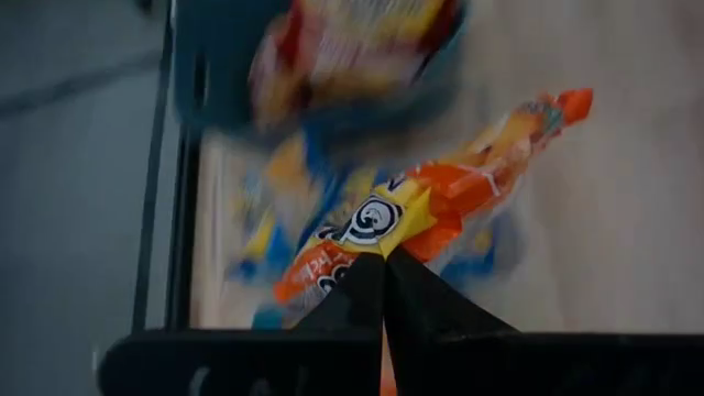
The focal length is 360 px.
**I need to know if pixel column 132, row 233 is closer than 0.7 metres to the camera. Return a boolean.**
False

**I want to know how far pixel column 580, row 67 is from pixel column 58, row 127. I need it in metres.**
About 2.60 metres.

**camera-to-pixel column 10, row 213 minus camera-to-pixel column 580, row 67? I need it in metres.**
About 1.64 metres.

**Quick one: depth of pixel column 58, row 127? I need it in metres.**
About 2.05 metres.

**Would you say pixel column 105, row 79 lies more than 3 metres from where the camera is? Return a boolean.**
False

**Tell me how far into the scene pixel column 476, row 97 sits, measured from the camera. I need it in metres.**
About 0.36 metres.

